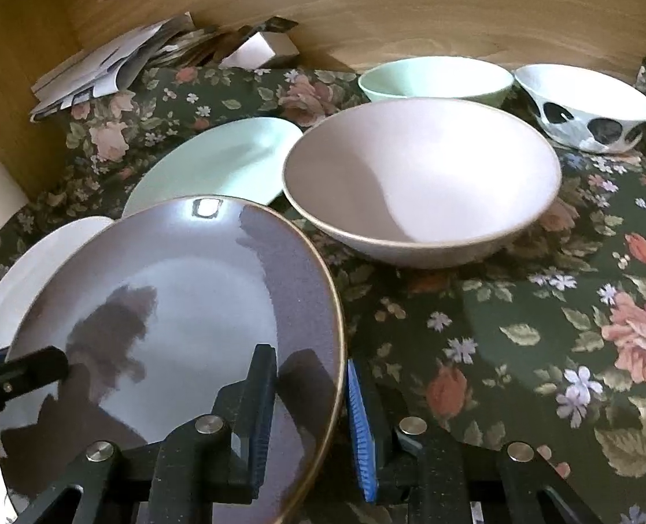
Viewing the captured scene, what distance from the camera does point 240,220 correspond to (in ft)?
0.56

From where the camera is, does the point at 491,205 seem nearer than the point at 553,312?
No

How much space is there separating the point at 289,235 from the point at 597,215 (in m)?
0.21

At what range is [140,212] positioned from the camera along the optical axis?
0.19 metres

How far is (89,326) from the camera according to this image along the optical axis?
171 millimetres

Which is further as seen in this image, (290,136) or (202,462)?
(290,136)

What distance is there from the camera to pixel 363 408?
0.279 ft

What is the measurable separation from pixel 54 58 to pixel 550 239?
2.140 feet

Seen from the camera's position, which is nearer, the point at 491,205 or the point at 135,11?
the point at 491,205

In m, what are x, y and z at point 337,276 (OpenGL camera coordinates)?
(0.008, -0.008, -0.207)

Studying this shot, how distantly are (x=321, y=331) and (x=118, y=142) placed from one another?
14.46 inches

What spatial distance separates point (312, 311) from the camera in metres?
0.13

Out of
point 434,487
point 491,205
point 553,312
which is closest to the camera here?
point 434,487

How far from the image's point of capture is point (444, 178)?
0.23 m

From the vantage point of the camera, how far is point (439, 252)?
14.2cm

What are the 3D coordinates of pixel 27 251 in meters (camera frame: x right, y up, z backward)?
(-0.327, 0.014, -0.297)

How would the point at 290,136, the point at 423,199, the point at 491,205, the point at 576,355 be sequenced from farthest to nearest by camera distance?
the point at 290,136, the point at 423,199, the point at 491,205, the point at 576,355

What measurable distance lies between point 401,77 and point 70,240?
38.7cm

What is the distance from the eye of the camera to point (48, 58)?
356 millimetres

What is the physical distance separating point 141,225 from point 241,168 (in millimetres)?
153

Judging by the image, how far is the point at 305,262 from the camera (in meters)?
0.14

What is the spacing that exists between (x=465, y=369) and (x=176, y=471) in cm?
13.0

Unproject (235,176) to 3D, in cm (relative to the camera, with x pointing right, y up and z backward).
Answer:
(-8.0, 7.9, -31.6)
